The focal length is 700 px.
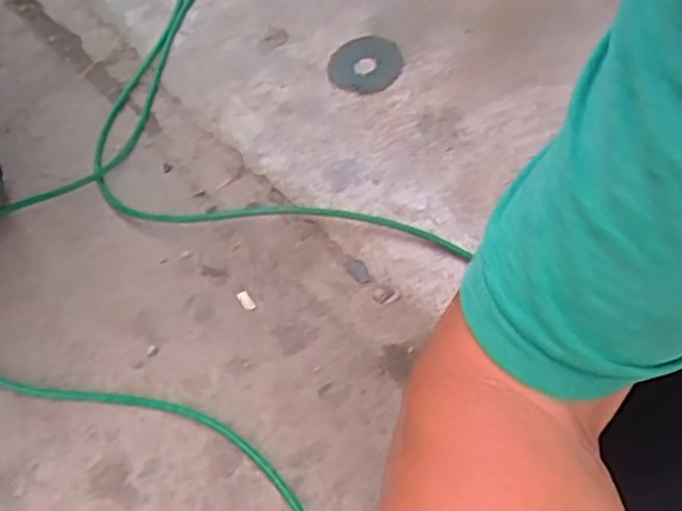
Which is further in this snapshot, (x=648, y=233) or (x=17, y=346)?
(x=17, y=346)

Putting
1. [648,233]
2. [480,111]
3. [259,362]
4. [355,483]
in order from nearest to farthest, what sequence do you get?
[648,233] → [355,483] → [259,362] → [480,111]

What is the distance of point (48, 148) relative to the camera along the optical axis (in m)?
0.944

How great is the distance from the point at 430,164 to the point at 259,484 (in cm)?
40.5

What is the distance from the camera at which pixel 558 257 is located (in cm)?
23.6

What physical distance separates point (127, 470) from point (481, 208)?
459mm

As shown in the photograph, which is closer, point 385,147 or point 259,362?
point 259,362

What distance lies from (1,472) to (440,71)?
26.56 inches

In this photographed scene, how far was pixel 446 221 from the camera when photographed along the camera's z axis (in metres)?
0.787

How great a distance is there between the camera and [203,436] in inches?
27.19

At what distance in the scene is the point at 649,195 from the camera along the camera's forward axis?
21.6 cm

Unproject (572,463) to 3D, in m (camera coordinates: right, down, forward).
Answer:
(0.079, 0.071, 0.238)

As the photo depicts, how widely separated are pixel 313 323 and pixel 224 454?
0.171 metres

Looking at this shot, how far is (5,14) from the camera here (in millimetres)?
1113

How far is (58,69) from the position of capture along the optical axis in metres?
1.040

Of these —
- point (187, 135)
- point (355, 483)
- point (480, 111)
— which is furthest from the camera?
point (187, 135)

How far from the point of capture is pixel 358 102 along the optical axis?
2.956 feet

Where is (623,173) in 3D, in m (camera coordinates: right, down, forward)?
(0.090, -0.026, 0.222)

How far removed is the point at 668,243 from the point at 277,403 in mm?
546

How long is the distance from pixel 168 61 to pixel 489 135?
1.556 ft

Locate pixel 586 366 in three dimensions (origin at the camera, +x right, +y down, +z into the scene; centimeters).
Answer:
(8.5, 3.8, 24.1)

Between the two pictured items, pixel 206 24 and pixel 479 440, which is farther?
pixel 206 24

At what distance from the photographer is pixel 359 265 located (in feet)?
2.641
